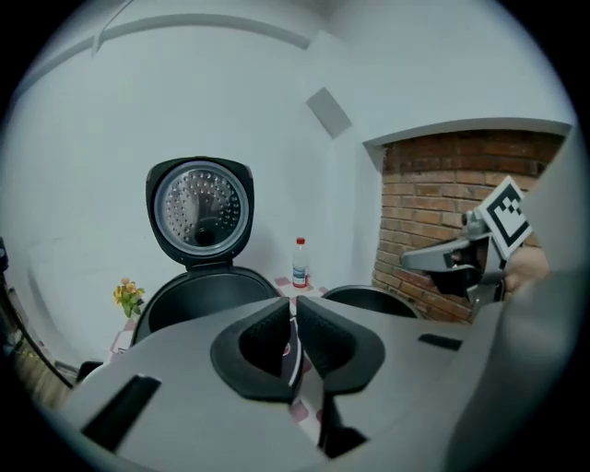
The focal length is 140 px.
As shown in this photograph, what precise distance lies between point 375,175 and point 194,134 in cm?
81.4

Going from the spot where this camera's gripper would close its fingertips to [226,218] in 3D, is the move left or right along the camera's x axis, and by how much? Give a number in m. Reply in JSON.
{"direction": "left", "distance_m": 0.179}

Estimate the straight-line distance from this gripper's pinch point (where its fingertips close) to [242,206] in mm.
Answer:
300

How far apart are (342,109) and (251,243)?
2.336 ft

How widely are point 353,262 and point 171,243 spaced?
70.8 centimetres

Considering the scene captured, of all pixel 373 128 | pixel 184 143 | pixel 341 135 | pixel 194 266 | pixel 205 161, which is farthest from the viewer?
pixel 341 135

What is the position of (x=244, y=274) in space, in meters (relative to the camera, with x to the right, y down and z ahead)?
(-0.118, 0.105, 0.329)

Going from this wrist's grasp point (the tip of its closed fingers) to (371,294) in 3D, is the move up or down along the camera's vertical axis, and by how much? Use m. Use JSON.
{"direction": "down", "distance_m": 0.115}

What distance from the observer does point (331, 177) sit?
0.68 m

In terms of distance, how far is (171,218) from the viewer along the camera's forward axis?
0.889 feet

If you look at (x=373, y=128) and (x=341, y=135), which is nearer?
(x=373, y=128)

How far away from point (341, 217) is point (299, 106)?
0.58m

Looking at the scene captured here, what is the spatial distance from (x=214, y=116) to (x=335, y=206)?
2.190ft

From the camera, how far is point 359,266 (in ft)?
2.20

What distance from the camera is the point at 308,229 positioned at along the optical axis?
0.67 m

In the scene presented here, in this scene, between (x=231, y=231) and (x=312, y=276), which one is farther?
(x=312, y=276)

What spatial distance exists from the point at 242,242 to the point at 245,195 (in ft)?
0.41

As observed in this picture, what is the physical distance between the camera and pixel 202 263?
0.32 m

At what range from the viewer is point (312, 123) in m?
0.58

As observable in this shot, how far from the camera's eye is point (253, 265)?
22.80 inches

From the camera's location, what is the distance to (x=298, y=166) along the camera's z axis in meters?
0.59

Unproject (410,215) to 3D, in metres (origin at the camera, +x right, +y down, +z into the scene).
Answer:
(0.547, -0.078, 0.525)

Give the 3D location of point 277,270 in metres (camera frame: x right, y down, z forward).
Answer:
(-0.067, 0.181, 0.636)

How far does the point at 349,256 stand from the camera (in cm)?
64.1

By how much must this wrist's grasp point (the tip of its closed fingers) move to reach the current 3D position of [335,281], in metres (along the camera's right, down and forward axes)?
(0.234, 0.226, 0.631)

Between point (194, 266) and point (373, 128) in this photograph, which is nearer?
point (194, 266)

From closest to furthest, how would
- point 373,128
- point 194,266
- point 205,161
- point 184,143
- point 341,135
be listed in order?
point 205,161 < point 194,266 < point 184,143 < point 373,128 < point 341,135
